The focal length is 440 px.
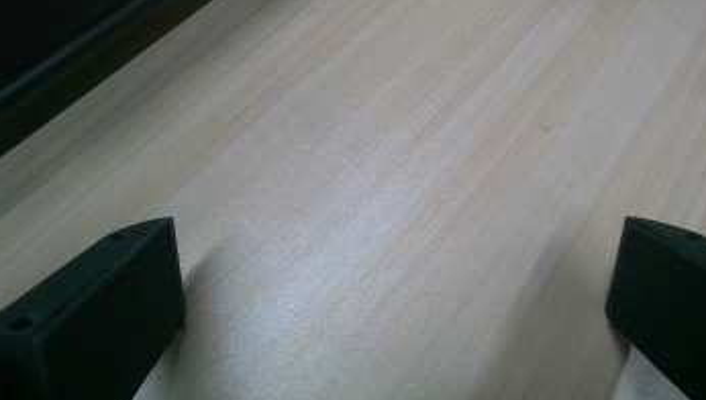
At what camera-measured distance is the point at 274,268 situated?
0.428 ft

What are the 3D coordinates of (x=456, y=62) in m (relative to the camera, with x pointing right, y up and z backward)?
(0.039, 0.052, -0.167)

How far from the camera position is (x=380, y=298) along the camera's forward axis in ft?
0.420

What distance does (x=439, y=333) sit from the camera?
12.5 cm

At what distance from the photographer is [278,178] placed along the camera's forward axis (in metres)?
0.143

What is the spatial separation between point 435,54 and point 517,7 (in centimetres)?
4.5

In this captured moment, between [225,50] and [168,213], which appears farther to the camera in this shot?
[225,50]

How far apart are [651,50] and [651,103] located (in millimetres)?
27

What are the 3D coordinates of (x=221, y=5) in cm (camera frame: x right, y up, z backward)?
(-5.3, 7.8, -17.8)

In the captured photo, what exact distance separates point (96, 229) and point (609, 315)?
13.1 cm

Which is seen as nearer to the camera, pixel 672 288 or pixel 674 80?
pixel 672 288

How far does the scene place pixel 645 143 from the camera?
0.156 metres

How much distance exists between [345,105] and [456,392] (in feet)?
0.323

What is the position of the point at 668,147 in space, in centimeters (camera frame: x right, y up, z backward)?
(11.1, 1.8, -15.6)

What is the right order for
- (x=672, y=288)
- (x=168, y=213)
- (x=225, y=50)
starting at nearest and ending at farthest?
1. (x=672, y=288)
2. (x=168, y=213)
3. (x=225, y=50)

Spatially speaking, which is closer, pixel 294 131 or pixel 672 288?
pixel 672 288

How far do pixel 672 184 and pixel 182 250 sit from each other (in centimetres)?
15.8

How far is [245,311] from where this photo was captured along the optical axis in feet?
0.386

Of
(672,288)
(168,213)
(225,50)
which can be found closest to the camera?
(672,288)

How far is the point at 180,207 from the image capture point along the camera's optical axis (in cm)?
12.4

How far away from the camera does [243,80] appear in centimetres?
16.0

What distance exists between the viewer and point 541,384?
120mm

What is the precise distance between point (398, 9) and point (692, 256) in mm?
140
